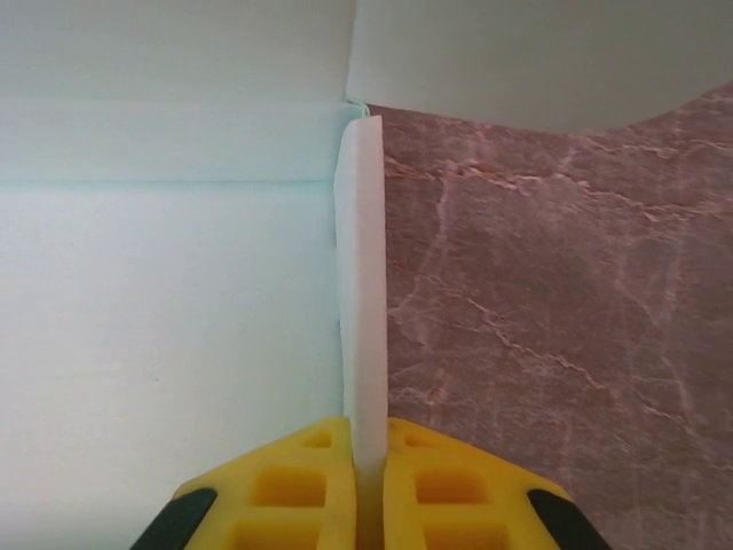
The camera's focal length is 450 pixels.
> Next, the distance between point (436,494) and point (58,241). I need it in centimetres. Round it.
11 cm or so.
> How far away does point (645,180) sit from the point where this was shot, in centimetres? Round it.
The camera is 13 cm from point (645,180).
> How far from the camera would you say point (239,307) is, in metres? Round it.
About 0.11 m.
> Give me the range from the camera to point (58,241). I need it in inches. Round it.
4 in from the camera.
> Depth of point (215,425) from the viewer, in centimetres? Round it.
That's 11 cm.
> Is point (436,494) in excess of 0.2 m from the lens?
no
